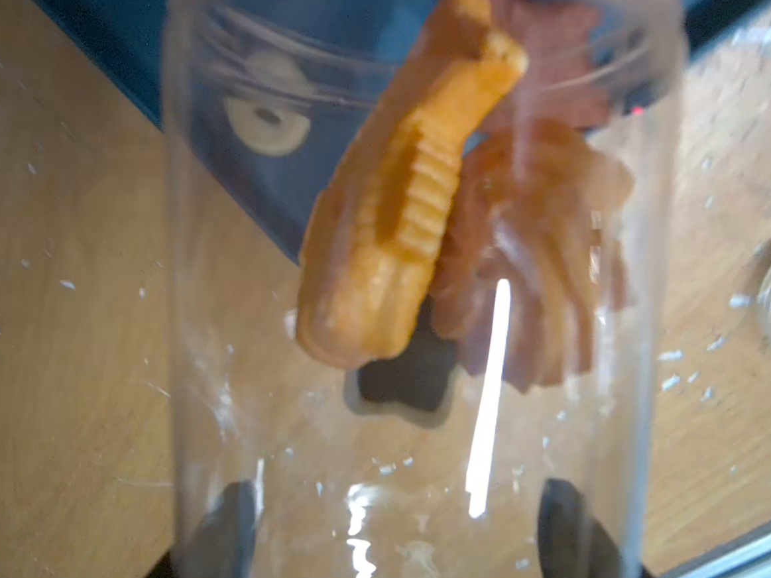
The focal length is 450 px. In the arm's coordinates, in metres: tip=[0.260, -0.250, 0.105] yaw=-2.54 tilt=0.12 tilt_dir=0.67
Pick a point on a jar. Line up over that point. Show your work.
Jar: at (467, 478)
Where the gripper would land: (415, 274)
Gap right in the image ≈ 0.015 m
Gap up in the image ≈ 0.020 m (measured in the arm's xy plane; from this camera angle, the point appears below the landing spot)
Image right, in the arm's axes = (cos(yaw), sin(yaw)) = (cos(-2.54), sin(-2.54)) = (-0.824, -0.566)
Image up, in the arm's axes = (-sin(yaw), cos(yaw)) = (0.566, -0.824)
Move = gap right × image right + gap up × image up = 0.015 × (-0.824, -0.566) + 0.020 × (0.566, -0.824) = (-0.001, -0.025) m
Target = tip + move = (0.260, -0.250) + (-0.001, -0.025) = (0.259, -0.275) m
Length of the move = √((-0.001)² + (-0.025)²) = 0.025 m
Lined up to begin with (within 0.02 m)? 0.025 ≥ 0.02, so no
